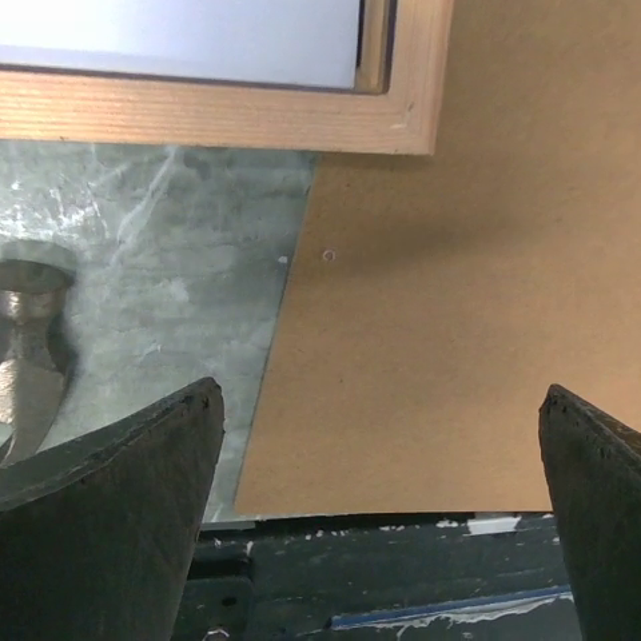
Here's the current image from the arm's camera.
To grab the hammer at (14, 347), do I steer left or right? left
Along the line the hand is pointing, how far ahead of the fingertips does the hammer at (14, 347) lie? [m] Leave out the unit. 0.014
